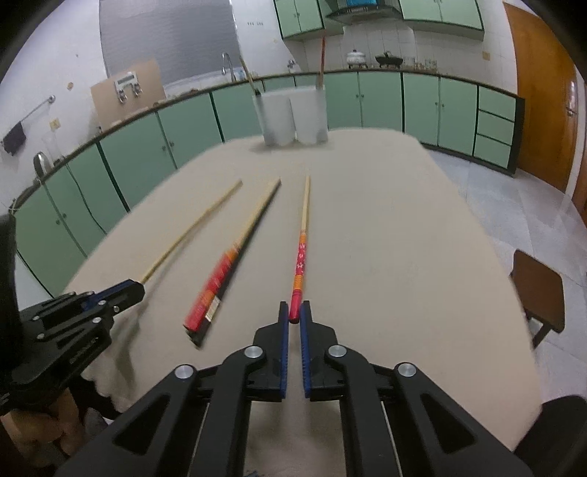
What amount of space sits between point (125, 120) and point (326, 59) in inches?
102.24

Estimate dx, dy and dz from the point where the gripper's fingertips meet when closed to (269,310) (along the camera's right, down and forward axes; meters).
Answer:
(-0.019, 0.008, 0.031)

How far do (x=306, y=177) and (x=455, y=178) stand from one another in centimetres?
159.4

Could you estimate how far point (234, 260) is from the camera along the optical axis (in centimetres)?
20.6

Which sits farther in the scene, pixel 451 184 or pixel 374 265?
pixel 451 184

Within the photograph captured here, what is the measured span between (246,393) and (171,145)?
1.650 metres

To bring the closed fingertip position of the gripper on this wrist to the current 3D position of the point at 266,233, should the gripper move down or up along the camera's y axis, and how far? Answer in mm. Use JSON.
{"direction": "up", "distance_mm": 53}

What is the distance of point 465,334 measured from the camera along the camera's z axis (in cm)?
11.3

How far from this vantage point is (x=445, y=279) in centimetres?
15.0

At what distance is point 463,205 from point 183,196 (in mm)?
425

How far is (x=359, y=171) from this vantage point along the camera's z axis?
1.011ft

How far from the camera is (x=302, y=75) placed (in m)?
1.824

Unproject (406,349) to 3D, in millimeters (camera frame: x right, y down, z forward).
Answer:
(71, 63, 119)

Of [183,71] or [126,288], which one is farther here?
[183,71]

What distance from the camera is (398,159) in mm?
333

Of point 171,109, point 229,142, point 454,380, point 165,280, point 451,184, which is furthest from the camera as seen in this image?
point 171,109

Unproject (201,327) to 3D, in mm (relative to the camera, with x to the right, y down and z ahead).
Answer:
(-67, 57, 150)

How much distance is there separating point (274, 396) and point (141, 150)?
5.272ft

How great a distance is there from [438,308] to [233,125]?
184.7 centimetres

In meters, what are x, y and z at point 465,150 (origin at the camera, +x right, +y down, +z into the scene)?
(1.593, -0.915, 1.485)

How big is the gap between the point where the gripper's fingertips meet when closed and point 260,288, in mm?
56

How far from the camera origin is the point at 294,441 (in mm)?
90

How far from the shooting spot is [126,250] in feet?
0.864

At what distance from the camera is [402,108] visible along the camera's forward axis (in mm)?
1672

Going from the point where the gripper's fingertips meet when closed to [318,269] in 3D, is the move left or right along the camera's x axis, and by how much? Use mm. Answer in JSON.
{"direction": "right", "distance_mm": 20}

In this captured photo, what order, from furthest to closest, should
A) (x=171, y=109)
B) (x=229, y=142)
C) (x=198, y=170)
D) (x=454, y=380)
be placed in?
1. (x=171, y=109)
2. (x=229, y=142)
3. (x=198, y=170)
4. (x=454, y=380)

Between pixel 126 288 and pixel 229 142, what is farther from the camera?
pixel 229 142
